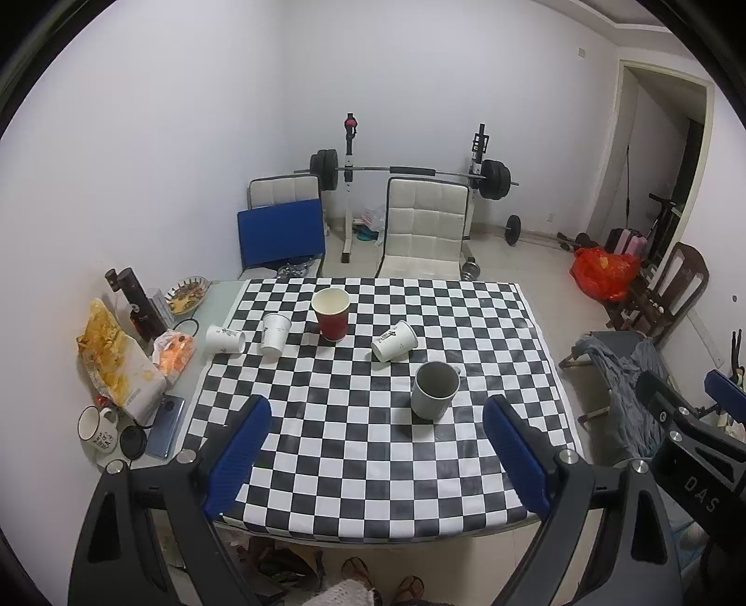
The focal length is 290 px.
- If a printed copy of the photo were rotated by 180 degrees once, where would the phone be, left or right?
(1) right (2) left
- (1) right
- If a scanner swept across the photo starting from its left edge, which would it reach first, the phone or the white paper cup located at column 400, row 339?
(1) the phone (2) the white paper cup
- (1) the phone
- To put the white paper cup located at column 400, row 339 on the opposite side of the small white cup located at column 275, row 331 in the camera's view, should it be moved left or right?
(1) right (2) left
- (2) left
